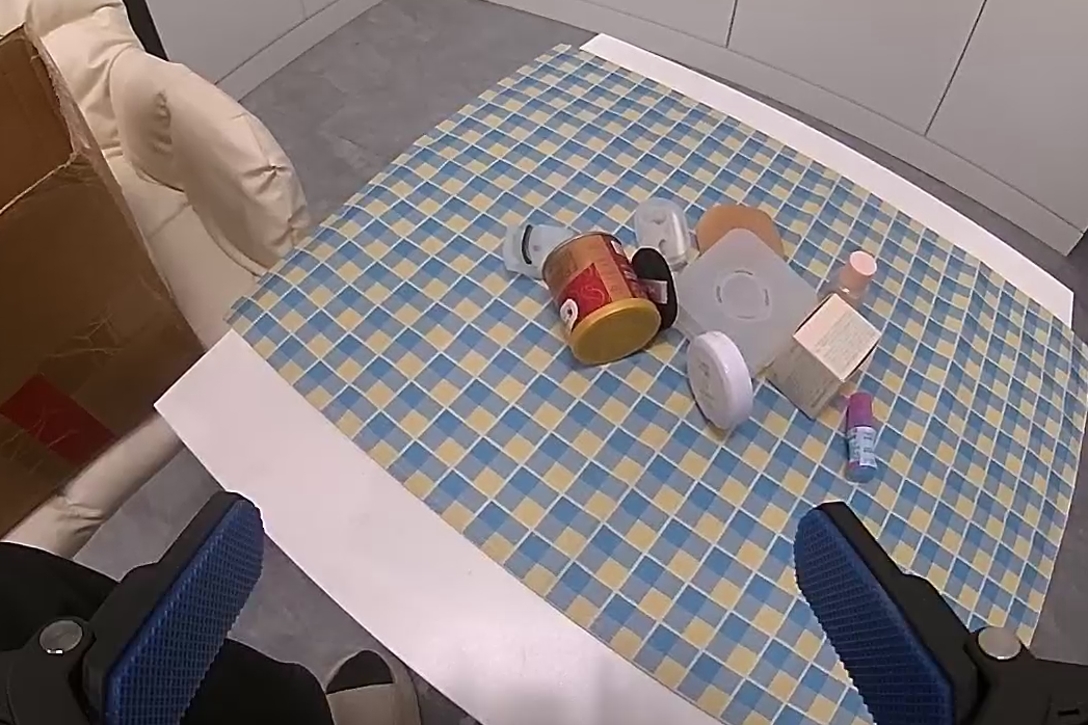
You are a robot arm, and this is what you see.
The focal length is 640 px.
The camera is 34.8 cm above the table.
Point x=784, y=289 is 3.6 cm above the table.
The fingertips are 22.0 cm off the table.
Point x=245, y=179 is 4.2 cm above the table.
